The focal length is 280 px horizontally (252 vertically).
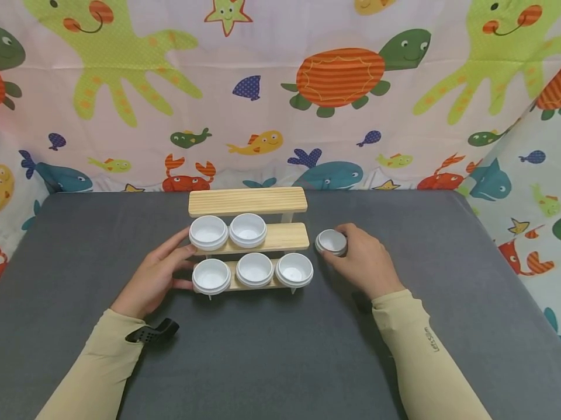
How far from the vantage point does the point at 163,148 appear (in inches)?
22.65

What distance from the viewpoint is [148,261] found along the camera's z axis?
434 mm

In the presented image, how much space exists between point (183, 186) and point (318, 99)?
1.218ft

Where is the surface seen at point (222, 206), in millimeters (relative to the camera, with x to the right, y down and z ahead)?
(-96, -6, 463)

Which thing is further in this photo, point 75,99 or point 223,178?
point 223,178

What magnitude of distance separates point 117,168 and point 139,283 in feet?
1.092

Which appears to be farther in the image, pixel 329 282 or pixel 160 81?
pixel 329 282

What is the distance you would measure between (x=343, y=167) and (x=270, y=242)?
30.0cm

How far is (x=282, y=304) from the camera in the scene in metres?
0.517

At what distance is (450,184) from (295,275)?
1.686 ft

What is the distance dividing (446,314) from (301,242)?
0.302m

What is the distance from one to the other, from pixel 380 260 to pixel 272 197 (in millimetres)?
208

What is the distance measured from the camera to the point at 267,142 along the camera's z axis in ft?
1.920

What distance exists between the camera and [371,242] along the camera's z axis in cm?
48.5

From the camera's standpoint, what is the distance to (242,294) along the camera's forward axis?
520 mm

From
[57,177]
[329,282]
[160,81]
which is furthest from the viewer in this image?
[57,177]

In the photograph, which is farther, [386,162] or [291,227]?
[386,162]

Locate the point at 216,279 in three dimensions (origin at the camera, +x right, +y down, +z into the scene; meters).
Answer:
(-0.111, 0.133, 0.478)

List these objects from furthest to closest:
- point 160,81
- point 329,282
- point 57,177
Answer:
point 57,177 → point 329,282 → point 160,81

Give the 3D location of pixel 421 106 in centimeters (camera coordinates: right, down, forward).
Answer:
(26.0, -21.3, 55.1)

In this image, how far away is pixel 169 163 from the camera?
60.8cm

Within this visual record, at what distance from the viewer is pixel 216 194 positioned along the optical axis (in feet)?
1.571

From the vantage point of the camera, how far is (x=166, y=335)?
41.0cm
